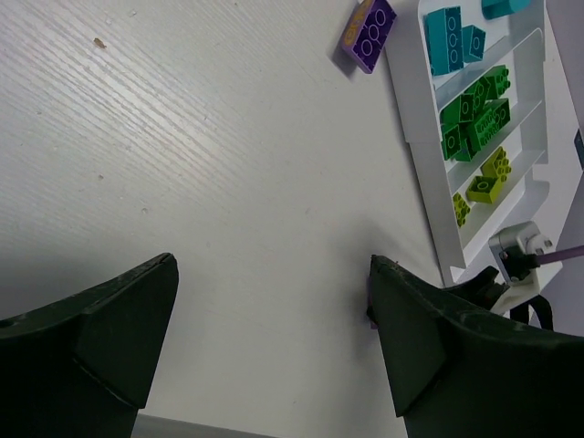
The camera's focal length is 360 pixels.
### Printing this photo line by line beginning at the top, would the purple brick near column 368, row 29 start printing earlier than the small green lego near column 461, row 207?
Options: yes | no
yes

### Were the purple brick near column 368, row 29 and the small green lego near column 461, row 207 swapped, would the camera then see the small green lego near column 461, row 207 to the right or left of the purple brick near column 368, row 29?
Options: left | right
left

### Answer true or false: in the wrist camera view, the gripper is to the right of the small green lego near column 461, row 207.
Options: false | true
false

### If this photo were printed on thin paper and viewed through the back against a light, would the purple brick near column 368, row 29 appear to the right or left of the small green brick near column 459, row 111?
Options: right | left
right

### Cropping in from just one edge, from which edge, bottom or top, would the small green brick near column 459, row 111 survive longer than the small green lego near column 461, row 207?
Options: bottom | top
bottom

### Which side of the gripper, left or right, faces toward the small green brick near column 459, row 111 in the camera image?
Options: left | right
right

